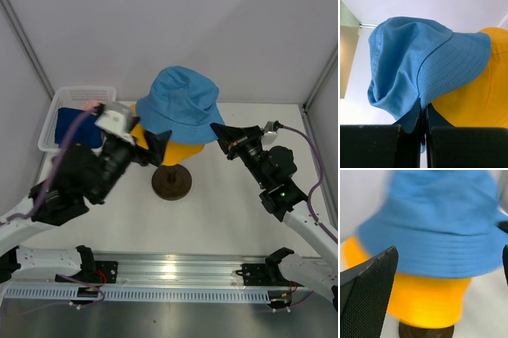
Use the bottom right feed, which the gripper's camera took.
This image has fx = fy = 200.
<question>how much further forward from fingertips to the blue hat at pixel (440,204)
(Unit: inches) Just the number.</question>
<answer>3.9</answer>
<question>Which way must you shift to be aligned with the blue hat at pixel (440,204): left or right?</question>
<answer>left</answer>
